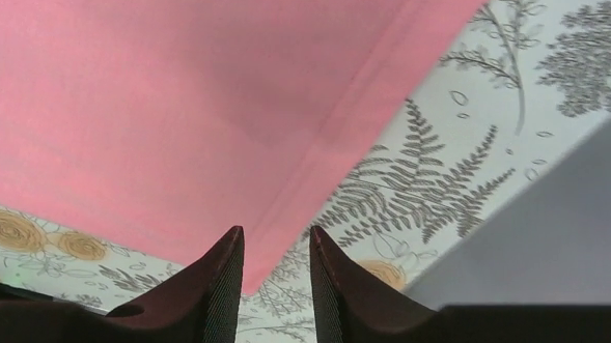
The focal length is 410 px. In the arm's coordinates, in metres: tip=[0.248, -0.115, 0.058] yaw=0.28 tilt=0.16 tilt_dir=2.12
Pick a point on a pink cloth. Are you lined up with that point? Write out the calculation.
Pink cloth: at (162, 88)
Spot straight below the gripper: (281, 153)
Offset right in the image: about -0.048 m
Offset up in the image: about 0.032 m
Image right, in the arm's axes = (cos(yaw), sin(yaw)) = (cos(0.28), sin(0.28)) = (0.961, 0.276)
Image up, in the arm's axes = (-sin(yaw), cos(yaw)) = (-0.276, 0.961)
Move = offset right * image right + offset up * image up = -0.048 * (0.961, 0.276) + 0.032 * (-0.276, 0.961) = (-0.055, 0.018) m
New position = tip + move = (0.248, -0.115) + (-0.055, 0.018) = (0.193, -0.097) m
Distance to move = sqrt((-0.055)^2 + 0.018^2) = 0.058 m
Lined up (within 0.02 m)? 0.058 >= 0.02, so no
